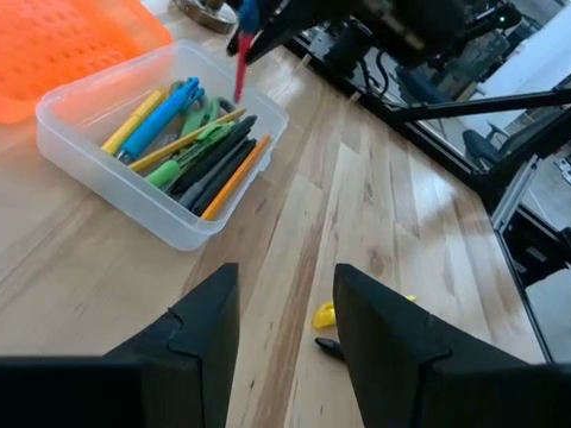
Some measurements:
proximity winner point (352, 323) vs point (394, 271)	Point (352, 323).
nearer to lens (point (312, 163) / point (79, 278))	Point (79, 278).
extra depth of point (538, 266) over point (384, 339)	73.8 cm.
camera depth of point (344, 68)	68.7 cm.
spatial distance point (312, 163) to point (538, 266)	62.7 cm.
